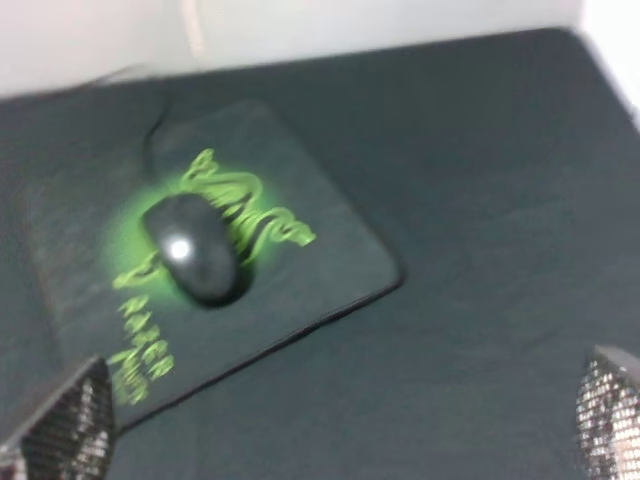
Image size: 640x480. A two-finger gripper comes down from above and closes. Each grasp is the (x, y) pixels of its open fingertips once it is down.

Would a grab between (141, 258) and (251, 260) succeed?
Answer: Yes

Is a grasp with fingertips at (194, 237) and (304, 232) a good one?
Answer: No

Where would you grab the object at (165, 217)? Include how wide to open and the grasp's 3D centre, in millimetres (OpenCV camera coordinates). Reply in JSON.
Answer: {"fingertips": [[147, 271], [242, 230]], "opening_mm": 78, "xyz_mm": [-97, 7, 471]}

